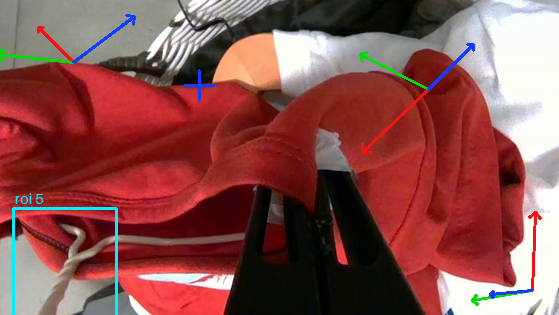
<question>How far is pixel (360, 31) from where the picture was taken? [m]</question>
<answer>0.306</answer>
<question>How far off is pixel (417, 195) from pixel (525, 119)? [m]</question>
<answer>0.111</answer>
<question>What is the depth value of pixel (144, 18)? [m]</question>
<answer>0.720</answer>
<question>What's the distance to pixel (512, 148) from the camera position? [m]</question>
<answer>0.206</answer>
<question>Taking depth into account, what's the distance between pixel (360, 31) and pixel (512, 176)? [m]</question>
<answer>0.156</answer>
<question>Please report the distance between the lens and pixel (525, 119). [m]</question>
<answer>0.223</answer>
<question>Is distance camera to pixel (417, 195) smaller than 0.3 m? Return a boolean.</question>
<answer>True</answer>
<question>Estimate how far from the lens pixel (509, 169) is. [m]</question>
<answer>0.208</answer>
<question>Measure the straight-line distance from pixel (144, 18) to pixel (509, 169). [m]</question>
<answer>0.682</answer>
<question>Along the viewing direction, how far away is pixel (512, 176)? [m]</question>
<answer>0.207</answer>
